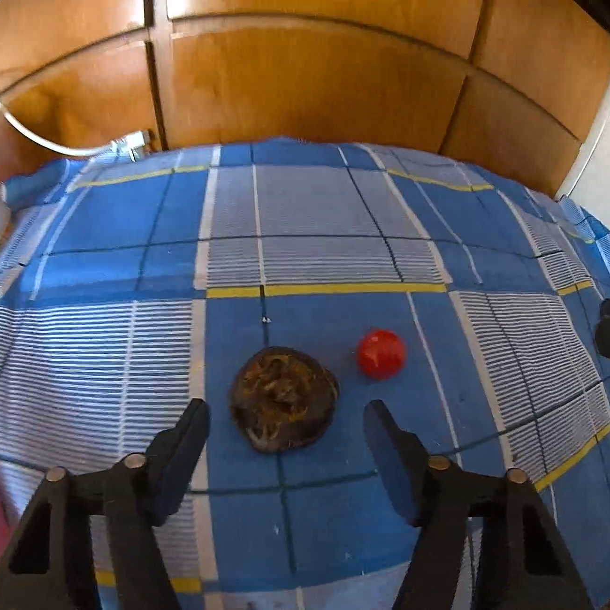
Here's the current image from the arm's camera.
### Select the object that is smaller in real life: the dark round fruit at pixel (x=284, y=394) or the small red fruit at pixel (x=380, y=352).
the small red fruit

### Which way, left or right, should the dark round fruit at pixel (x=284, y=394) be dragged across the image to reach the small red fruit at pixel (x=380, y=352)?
right

